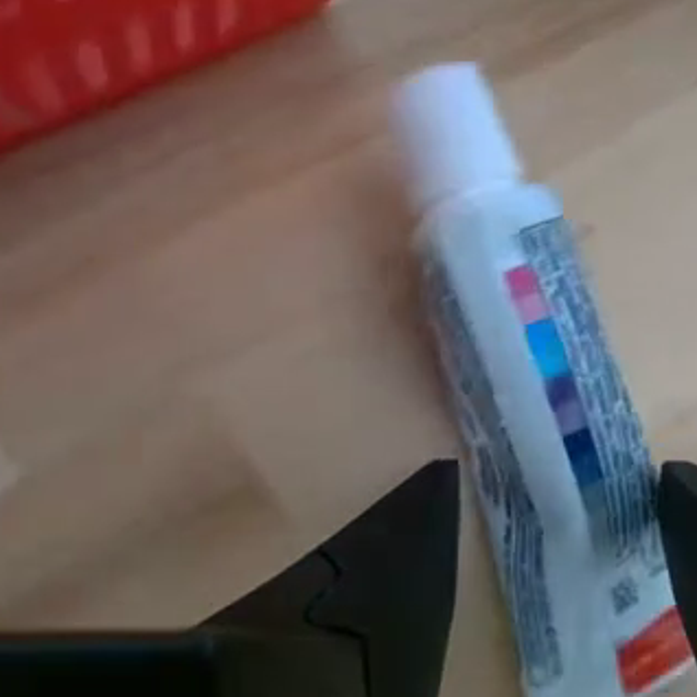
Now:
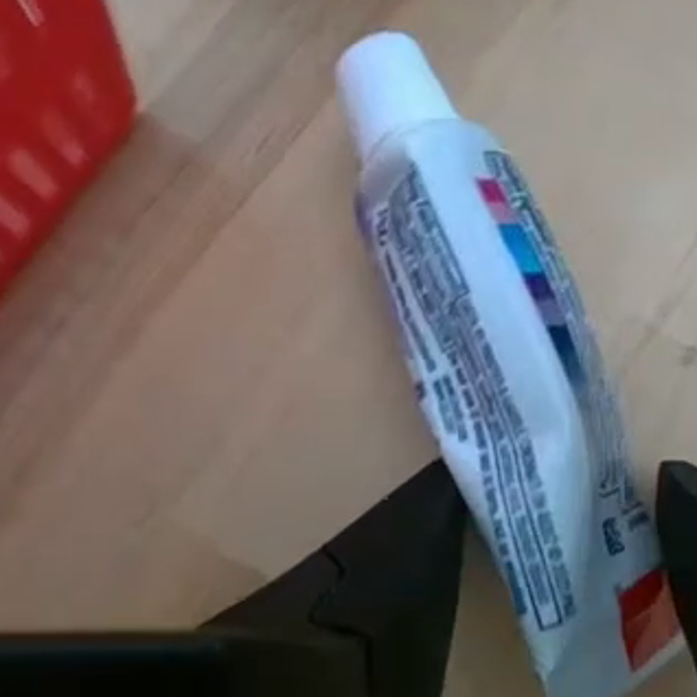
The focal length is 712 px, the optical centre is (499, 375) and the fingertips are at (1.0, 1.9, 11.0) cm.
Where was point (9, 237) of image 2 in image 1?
[173, 50]
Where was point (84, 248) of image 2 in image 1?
[218, 97]
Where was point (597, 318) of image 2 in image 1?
[635, 398]
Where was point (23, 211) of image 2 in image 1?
[195, 32]
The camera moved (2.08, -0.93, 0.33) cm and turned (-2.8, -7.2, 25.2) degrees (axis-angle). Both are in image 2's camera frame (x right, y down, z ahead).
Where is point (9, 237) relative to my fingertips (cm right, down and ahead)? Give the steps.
Match in image 1: (173, 50)
Lens distortion: small
With the camera's turn undone = (173, 50) rotated by (2.8, 7.2, -25.2) degrees = (161, 174)
Shift in x = 161 - 9 = 152 px
Pixels from centre = 161 - 499 = -338 px
Depth = (focal length * move right - pixels from centre * move ahead) / shift = (712 * 2.08 - (-338) * 0.33) / 152 = (1480.96 - (-111.54)) / 152 = 1592.5 / 152 = 10.5 cm
Right of the camera = (x - centre x) * depth / focal length = (9 - 499) * 10.5 / 712 = -7.2 cm
Down from the camera = (y - centre y) * depth / focal length = (237 - 375) * 10.5 / 712 = -2.0 cm
Offset = (right, down, depth) - fingertips = (-7.2, -2.0, 10.5) - (1.0, 1.9, 11.0) = (-8.2, -3.9, -0.5) cm
Would closing now pinch that exact spot? no
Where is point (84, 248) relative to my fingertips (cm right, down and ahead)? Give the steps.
Match in image 1: (218, 97)
Lens distortion: small
With the camera's turn undone = (218, 97) rotated by (2.8, 7.2, -25.2) degrees = (217, 196)
Shift in x = 217 - 84 = 133 px
Pixels from centre = 217 - 499 = -282 px
Depth = (focal length * move right - pixels from centre * move ahead) / shift = (712 * 2.08 - (-282) * 0.33) / 133 = (1480.96 - (-93.06)) / 133 = 1574.02 / 133 = 11.8 cm
Right of the camera = (x - centre x) * depth / focal length = (84 - 499) * 11.8 / 712 = -6.9 cm
Down from the camera = (y - centre y) * depth / focal length = (248 - 375) * 11.8 / 712 = -2.1 cm
Offset = (right, down, depth) - fingertips = (-6.9, -2.1, 11.8) - (1.0, 1.9, 11.0) = (-7.9, -4.0, 0.8) cm
Would closing now pinch that exact spot? no
